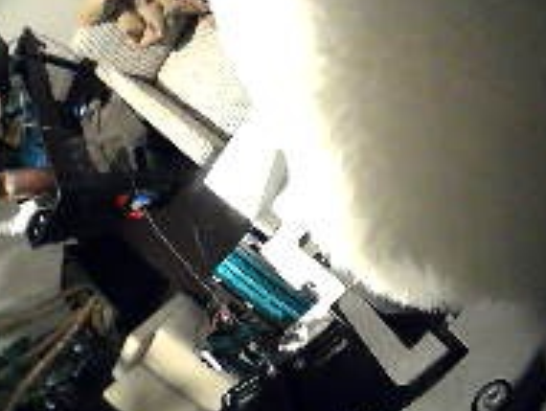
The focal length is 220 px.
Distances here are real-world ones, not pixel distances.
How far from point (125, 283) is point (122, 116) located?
1.037 meters

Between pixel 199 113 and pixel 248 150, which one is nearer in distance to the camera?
pixel 248 150

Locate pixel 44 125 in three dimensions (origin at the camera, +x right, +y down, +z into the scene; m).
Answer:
(-0.730, -0.231, 0.423)

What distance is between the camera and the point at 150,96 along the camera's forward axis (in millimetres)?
628

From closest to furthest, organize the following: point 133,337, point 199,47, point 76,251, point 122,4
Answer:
point 122,4 → point 199,47 → point 133,337 → point 76,251

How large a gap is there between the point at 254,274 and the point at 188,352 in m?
0.866

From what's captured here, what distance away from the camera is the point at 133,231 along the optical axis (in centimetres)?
140.2

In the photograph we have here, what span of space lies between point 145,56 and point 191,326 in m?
1.403

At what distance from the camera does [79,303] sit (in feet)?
3.542

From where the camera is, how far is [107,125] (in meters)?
0.882

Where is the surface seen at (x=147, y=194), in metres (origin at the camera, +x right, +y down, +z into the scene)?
(-0.616, -0.041, 0.968)

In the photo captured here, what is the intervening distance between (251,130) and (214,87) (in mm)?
470

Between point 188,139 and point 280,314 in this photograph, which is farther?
point 188,139

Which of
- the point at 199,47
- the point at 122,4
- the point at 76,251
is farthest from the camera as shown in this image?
the point at 76,251

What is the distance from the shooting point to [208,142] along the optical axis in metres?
0.615

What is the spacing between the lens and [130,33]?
475mm

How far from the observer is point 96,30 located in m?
0.430

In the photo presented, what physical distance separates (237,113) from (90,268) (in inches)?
50.58

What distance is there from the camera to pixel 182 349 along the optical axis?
99.2 centimetres

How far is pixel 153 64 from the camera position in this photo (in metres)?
0.689

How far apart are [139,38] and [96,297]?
1.437 metres

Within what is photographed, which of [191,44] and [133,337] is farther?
[133,337]

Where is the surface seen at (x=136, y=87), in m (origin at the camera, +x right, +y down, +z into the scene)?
(-0.492, -0.422, 0.615)
